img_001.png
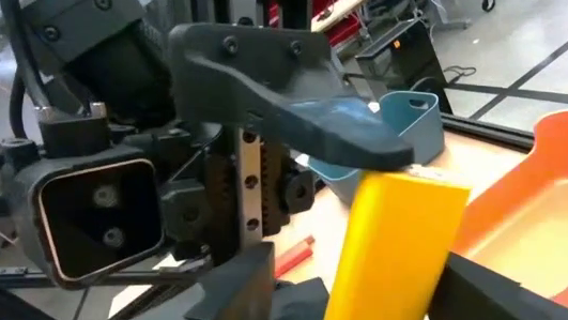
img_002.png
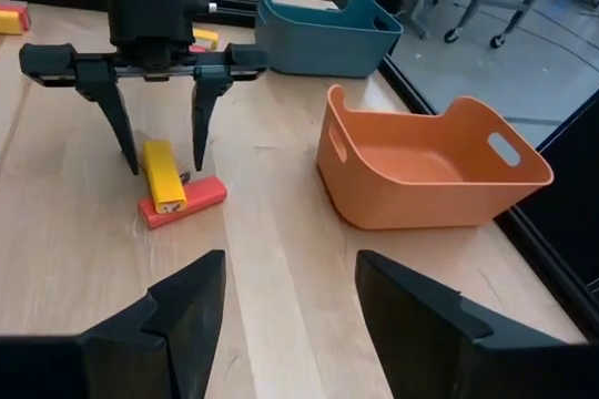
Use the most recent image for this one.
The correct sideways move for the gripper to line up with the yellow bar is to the left.
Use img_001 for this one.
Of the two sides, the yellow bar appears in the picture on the right.
